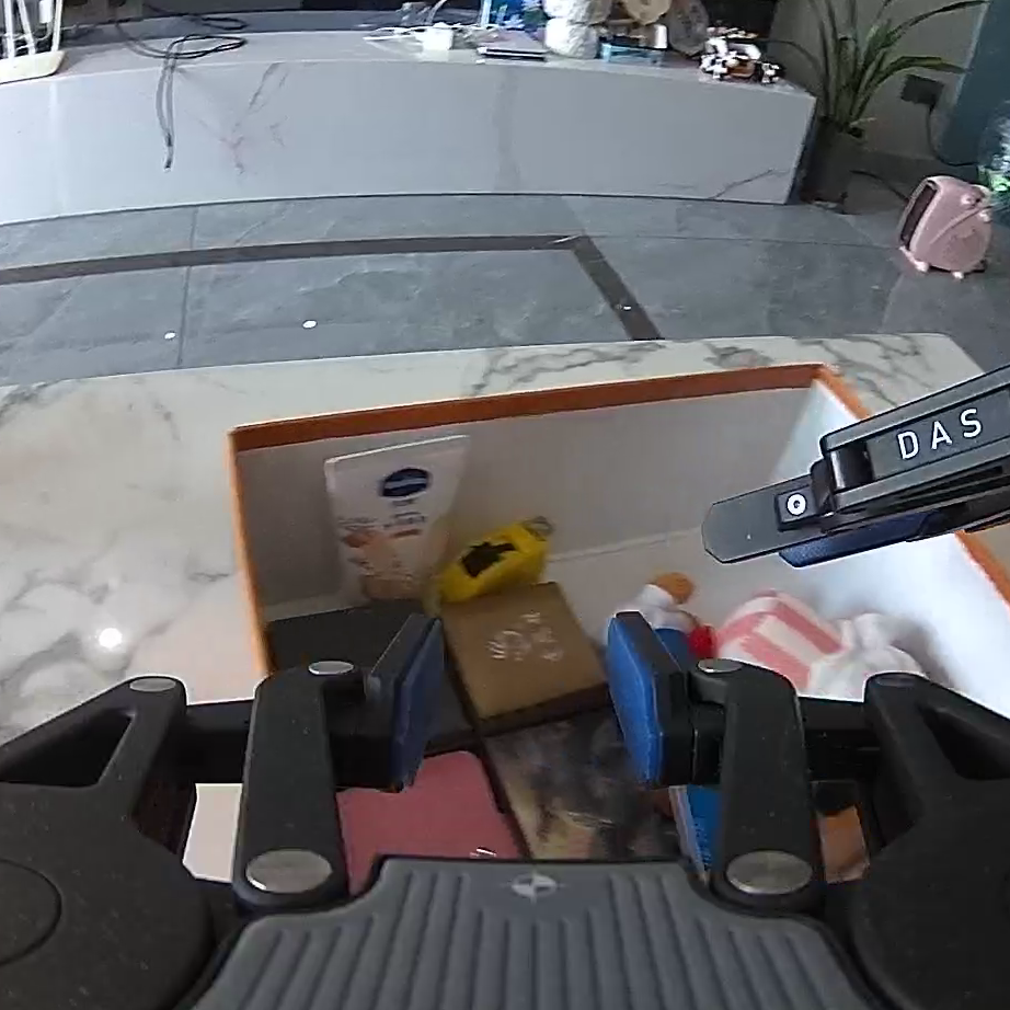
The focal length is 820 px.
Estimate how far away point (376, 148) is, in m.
1.617
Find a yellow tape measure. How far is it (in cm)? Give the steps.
Location: (493, 562)
Opposite edges: (441, 576), (549, 546)
Size in pixels = sqrt((549 - 441)**2 + (576 - 546)**2) = 112 px
True size ~ 5.2 cm
Depth = focal length * true size / size in pixels = 820 * 5.2 / 112 = 38.1 cm
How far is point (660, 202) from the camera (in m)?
1.880
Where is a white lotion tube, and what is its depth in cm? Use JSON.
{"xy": [398, 512], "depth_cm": 34.4}
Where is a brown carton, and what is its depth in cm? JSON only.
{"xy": [523, 660], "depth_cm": 34.2}
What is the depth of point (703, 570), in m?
0.454
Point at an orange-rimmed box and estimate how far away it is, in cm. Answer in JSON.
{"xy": [529, 402], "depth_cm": 36.4}
